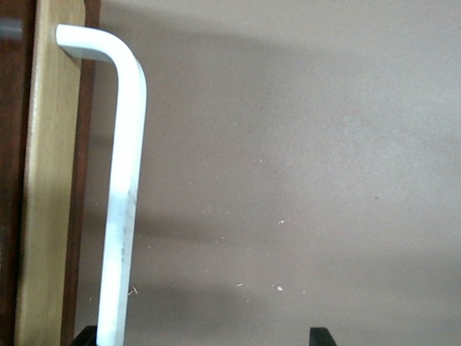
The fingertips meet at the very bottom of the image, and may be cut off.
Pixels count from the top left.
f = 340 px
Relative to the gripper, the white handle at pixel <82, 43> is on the left.
